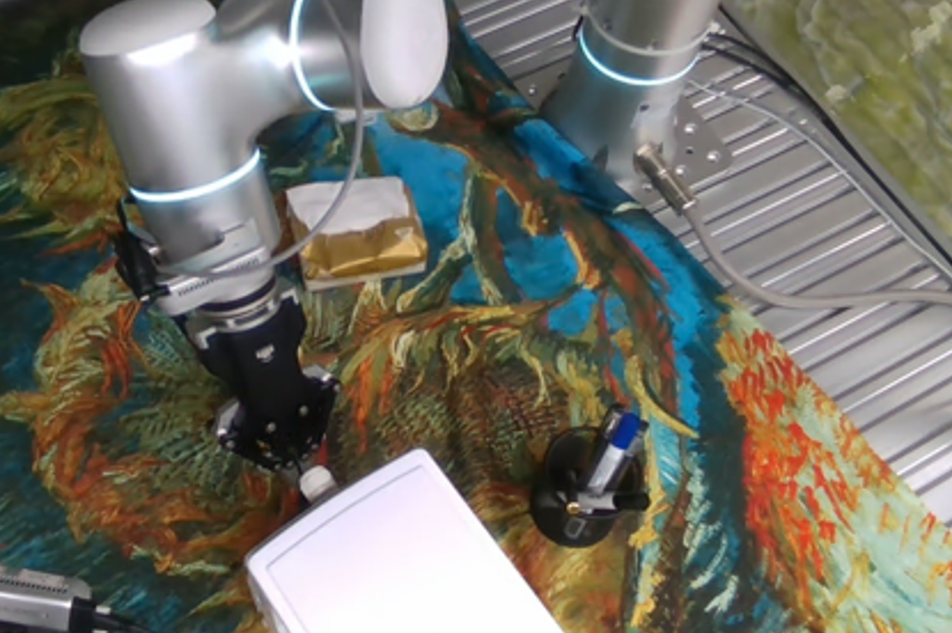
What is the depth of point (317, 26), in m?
0.749
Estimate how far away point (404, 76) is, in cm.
74.4
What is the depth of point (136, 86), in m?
0.709
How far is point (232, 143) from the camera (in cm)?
75.3
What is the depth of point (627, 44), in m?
1.041
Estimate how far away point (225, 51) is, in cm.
73.1
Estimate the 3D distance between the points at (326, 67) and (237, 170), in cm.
9.8
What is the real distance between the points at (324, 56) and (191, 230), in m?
0.157
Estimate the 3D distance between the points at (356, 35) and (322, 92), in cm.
5.8
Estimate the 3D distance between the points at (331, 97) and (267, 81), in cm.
4.8
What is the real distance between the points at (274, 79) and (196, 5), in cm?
8.4
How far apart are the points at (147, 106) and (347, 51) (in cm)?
14.4
